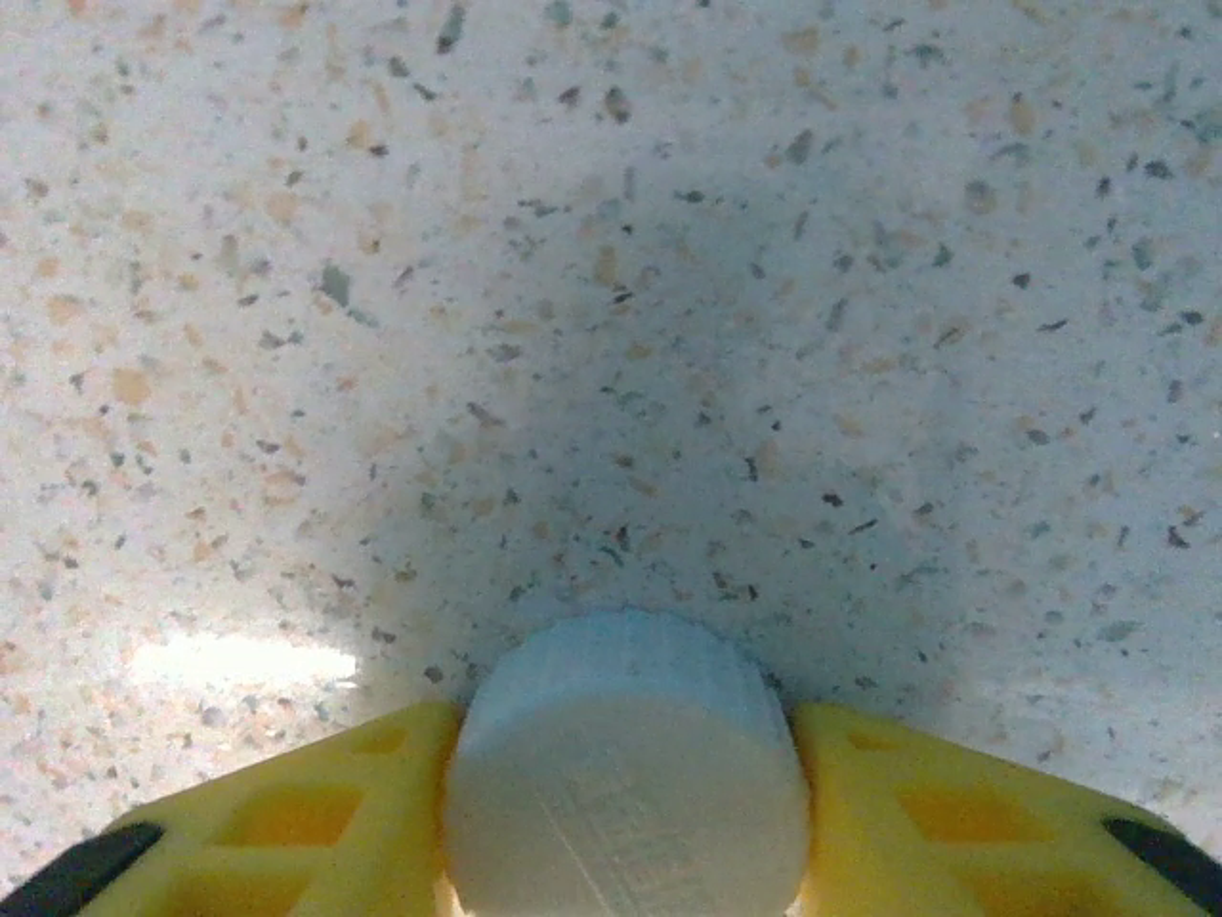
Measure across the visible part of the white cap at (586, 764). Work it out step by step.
Physical span: about 3.7 cm
Edge pixels: (451, 764), (799, 764)
Apparent span = 799 - 451 = 348 px
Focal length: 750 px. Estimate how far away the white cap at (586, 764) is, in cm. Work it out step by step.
Distance = focal length * physical span / apparent span = 750 * 3.7 / 348 = 8.0 cm
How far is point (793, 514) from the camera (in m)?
0.09
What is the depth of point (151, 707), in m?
0.10
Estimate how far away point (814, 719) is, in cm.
8.6
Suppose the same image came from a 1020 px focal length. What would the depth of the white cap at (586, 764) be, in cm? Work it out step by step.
Distance = focal length * physical span / apparent span = 1020 * 3.7 / 348 = 10.8 cm
